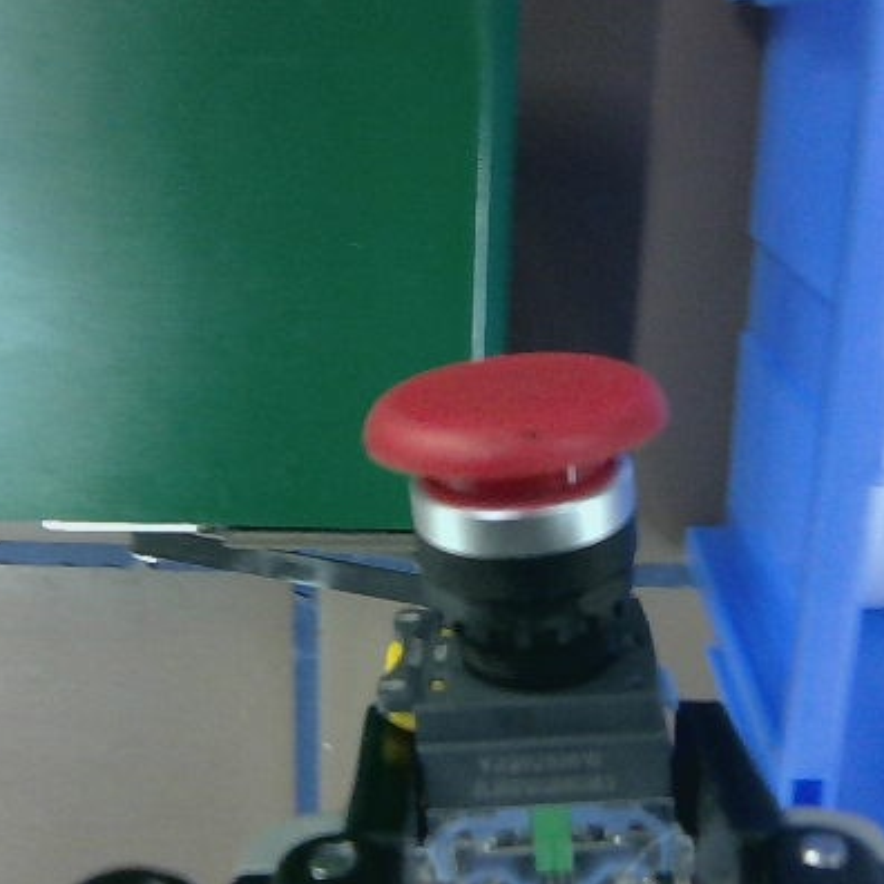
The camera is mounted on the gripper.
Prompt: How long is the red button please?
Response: Approximately 0.040 metres.

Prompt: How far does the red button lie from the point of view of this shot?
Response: Approximately 0.131 metres.

